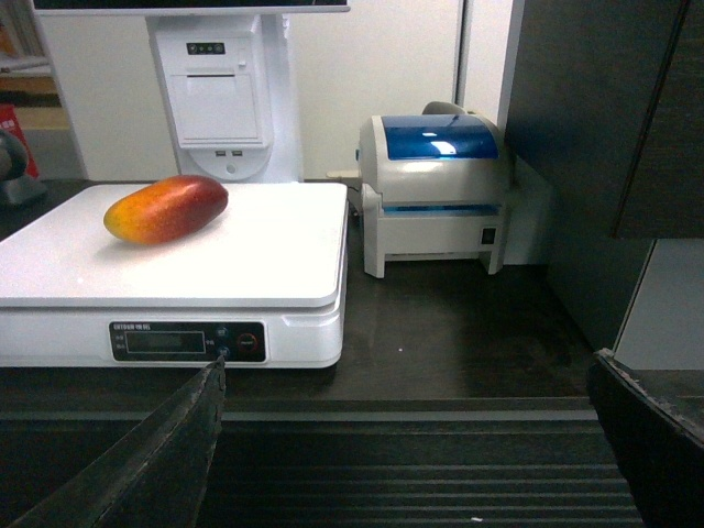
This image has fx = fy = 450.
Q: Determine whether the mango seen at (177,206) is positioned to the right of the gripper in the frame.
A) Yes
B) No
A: B) No
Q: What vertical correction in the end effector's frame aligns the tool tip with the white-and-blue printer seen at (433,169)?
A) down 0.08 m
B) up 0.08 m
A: A) down 0.08 m
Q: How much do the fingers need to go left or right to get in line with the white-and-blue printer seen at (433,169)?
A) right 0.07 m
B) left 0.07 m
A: A) right 0.07 m
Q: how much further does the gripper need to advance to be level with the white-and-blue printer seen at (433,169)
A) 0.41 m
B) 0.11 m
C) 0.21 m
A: A) 0.41 m
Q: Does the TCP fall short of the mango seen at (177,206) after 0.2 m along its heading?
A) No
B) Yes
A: B) Yes
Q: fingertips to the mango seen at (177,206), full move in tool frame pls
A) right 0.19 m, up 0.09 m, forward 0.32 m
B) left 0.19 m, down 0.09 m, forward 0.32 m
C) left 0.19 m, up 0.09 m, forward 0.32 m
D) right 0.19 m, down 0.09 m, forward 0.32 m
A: B) left 0.19 m, down 0.09 m, forward 0.32 m
